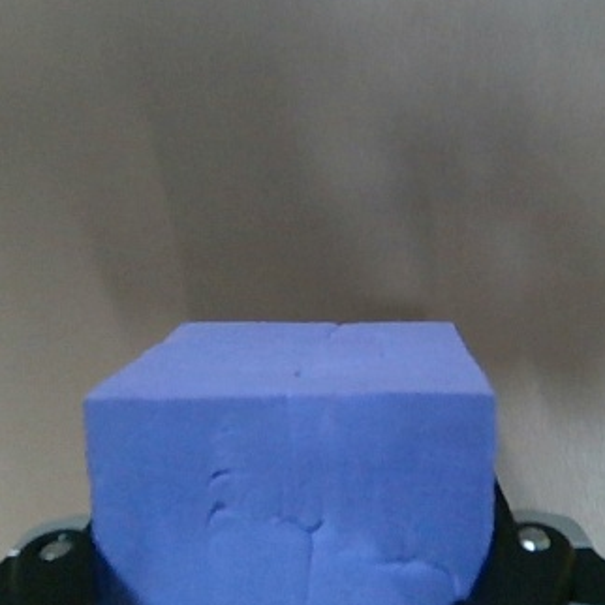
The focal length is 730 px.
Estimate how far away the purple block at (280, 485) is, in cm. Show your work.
Real size ≈ 5.7 cm
Endpoints: (91, 485), (493, 485)
Apparent size = 493 − 91 = 402 px
Depth = focal length × real size / apparent size = 730 × 5.7 / 402 = 10.4 cm
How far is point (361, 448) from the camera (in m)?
0.10
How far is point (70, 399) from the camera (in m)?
0.21
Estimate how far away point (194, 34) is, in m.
0.20
